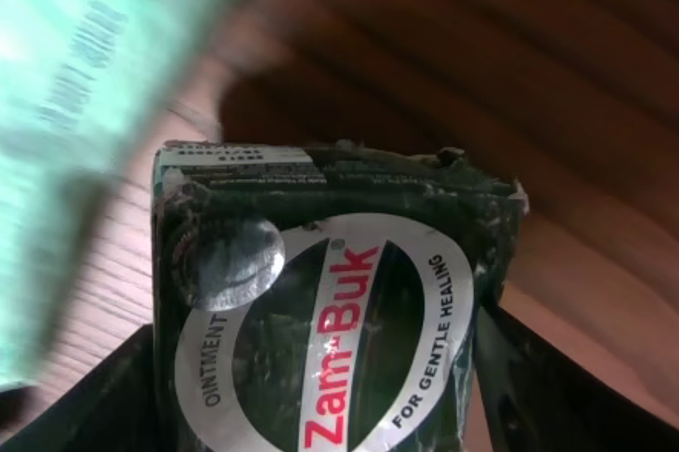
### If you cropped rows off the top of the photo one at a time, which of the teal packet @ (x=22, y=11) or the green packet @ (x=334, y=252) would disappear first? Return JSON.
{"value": "the teal packet"}

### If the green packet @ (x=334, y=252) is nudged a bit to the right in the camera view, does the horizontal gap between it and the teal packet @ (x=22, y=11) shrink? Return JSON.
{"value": "no"}

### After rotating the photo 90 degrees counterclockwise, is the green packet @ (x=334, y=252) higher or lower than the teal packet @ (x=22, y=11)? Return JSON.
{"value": "higher"}

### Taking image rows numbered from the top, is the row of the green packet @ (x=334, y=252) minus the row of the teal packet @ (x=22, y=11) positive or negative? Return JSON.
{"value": "positive"}

